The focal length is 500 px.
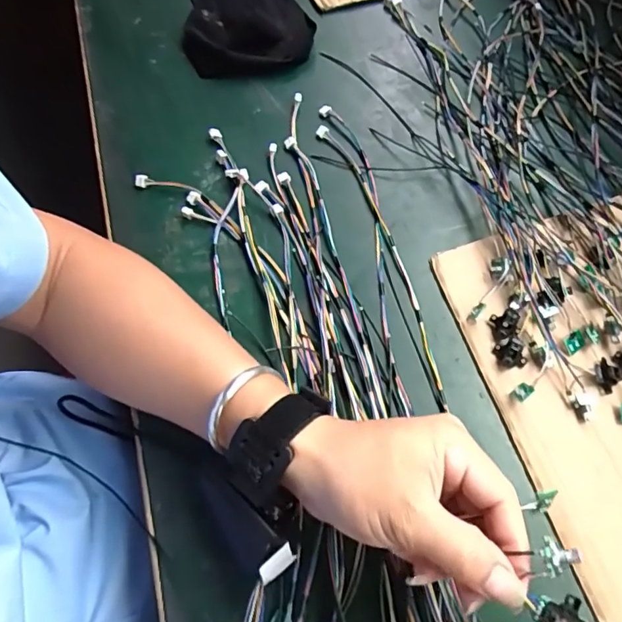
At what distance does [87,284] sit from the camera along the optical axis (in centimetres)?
31.6

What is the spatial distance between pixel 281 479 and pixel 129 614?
0.203m

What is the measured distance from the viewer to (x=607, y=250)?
1.227ft

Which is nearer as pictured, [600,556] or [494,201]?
[600,556]

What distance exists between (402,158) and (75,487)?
36.9cm

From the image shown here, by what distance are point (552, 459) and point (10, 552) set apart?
0.322 metres

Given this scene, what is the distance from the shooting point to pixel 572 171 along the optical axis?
1.361 ft

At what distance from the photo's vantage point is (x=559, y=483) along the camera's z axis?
33.2cm

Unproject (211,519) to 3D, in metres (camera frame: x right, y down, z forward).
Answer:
(-0.062, 0.131, 0.342)

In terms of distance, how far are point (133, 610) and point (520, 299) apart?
35.8 cm

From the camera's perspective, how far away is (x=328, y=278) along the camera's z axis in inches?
15.58

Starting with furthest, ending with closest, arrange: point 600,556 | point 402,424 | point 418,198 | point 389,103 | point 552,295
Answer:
point 389,103 > point 418,198 > point 552,295 > point 600,556 > point 402,424

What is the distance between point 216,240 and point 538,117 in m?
0.317

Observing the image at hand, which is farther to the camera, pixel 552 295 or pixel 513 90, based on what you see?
pixel 513 90

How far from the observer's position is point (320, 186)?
423 millimetres

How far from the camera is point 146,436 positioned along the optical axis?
36.3cm

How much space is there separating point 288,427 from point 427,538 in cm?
8.7

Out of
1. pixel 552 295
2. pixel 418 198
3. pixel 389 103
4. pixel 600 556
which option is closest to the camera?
pixel 600 556

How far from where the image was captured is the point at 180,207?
0.429 meters

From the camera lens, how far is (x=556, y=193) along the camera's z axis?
392 mm

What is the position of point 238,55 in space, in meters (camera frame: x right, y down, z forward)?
(-0.070, -0.246, 0.470)

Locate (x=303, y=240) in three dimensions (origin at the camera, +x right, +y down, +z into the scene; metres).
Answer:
(-0.006, -0.059, 0.409)

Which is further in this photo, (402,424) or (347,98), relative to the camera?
(347,98)
